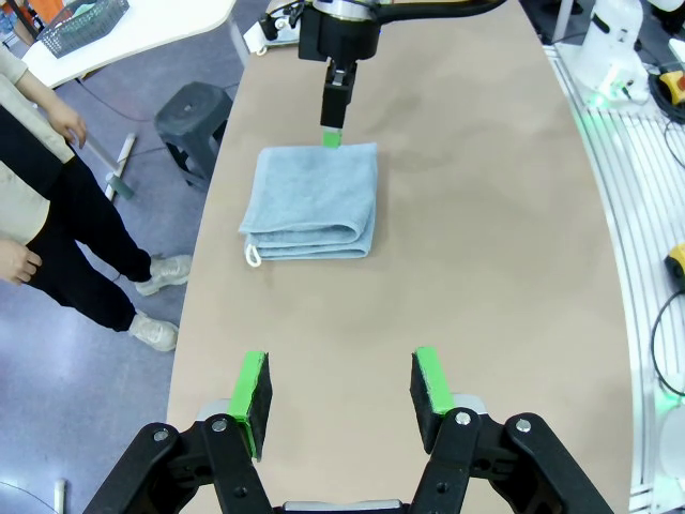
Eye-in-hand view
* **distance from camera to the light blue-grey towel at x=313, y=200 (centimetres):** 52.9
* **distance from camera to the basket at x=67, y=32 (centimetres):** 87.5
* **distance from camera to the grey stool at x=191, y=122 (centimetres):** 130.7
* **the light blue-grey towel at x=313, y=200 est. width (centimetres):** 17.7
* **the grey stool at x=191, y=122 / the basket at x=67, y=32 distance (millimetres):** 596
